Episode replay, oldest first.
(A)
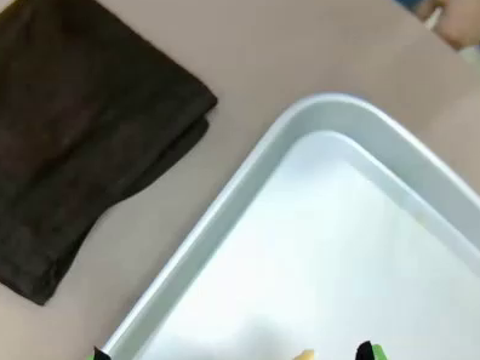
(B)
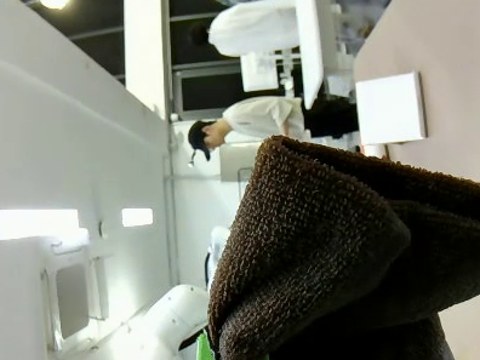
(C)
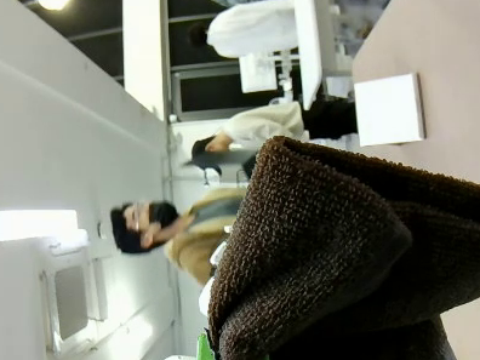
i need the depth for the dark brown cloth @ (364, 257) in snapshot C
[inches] 4.3 inches.
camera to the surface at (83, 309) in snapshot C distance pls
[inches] 123.1 inches.
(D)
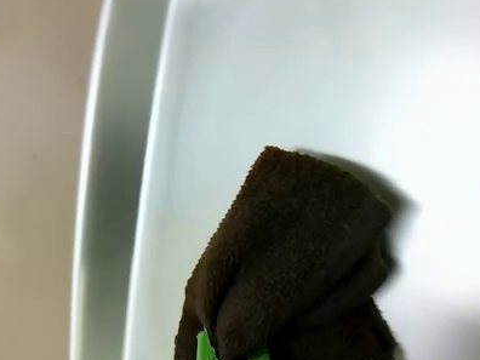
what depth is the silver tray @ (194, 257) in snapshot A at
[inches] 9.2 inches.
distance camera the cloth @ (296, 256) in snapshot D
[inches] 4.9 inches.
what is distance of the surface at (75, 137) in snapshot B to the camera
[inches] 129.5 inches.
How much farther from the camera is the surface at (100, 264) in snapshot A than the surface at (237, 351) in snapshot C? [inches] 4.8 inches.
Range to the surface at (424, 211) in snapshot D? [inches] 5.2 inches.
